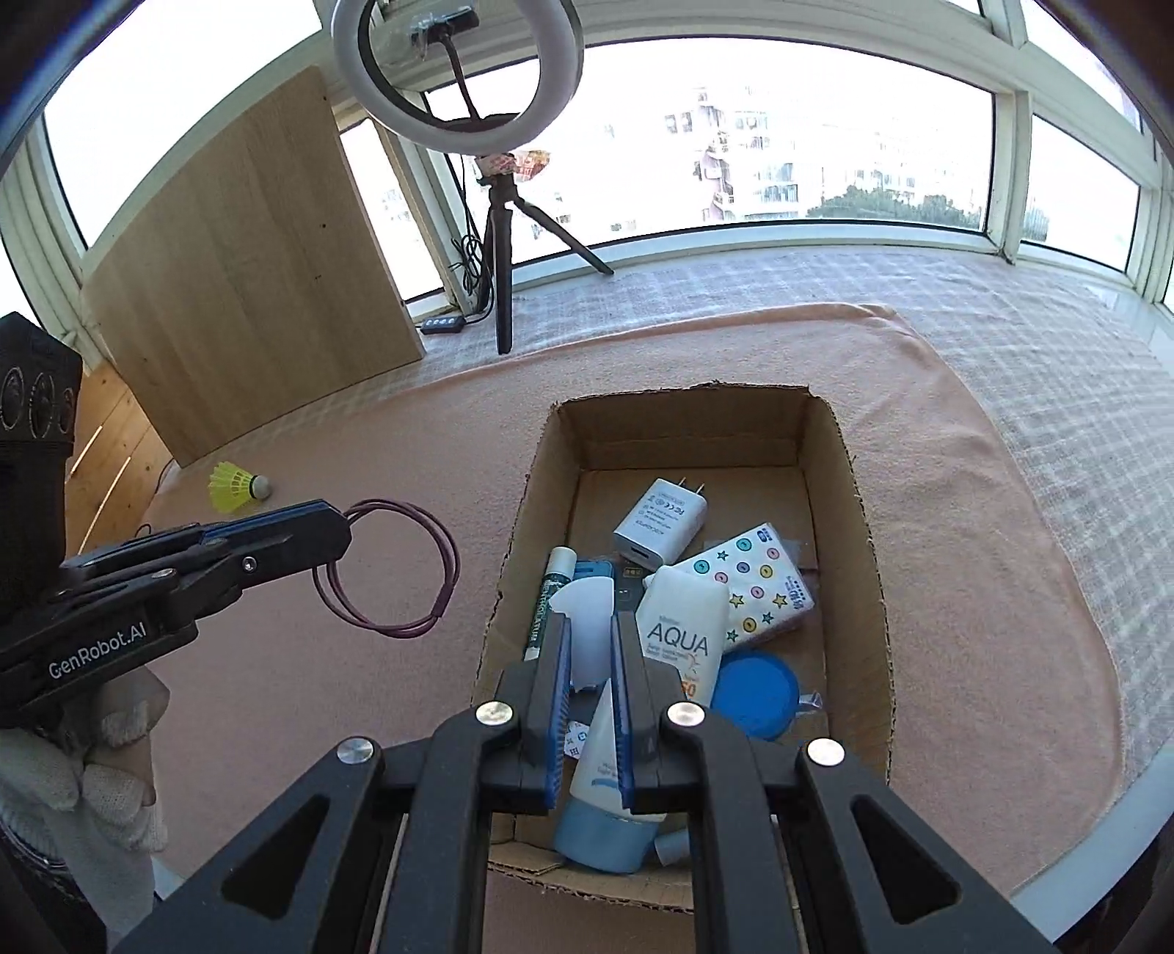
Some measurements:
- Which way do you tap the yellow shuttlecock, left or right in this view, to open the gap between it and the white AQUA sunscreen tube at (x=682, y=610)?
- Left.
- Which way does the yellow shuttlecock travel if it's shoved inward, toward the photo's middle, right or left?
- Right.
